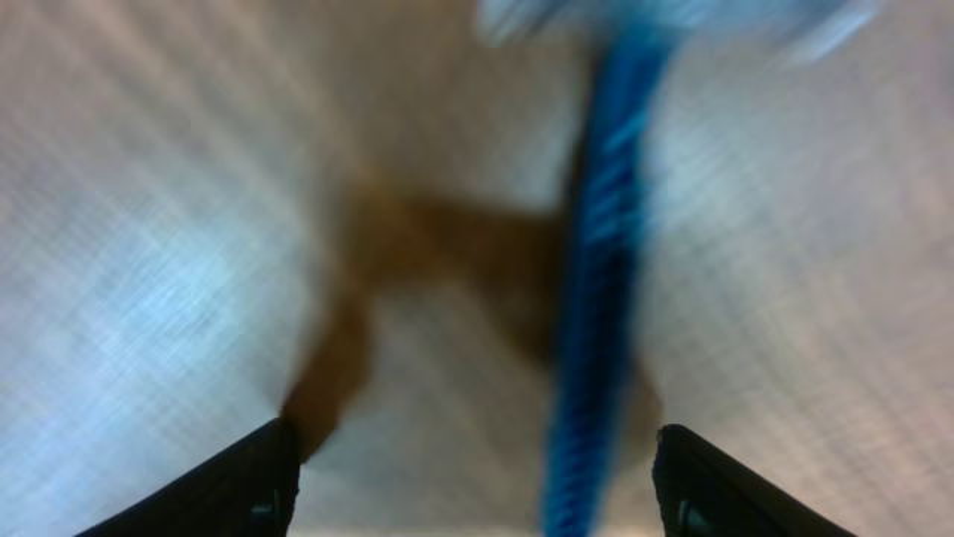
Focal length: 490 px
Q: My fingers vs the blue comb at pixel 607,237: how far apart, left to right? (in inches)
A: right by 1in
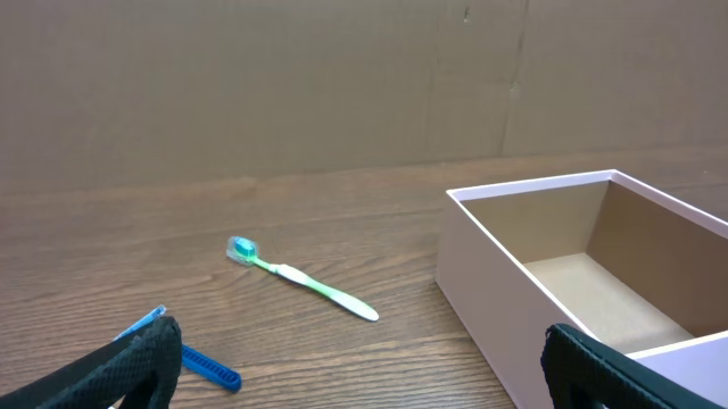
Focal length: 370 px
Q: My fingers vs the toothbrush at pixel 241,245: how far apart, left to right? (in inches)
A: left by 5in
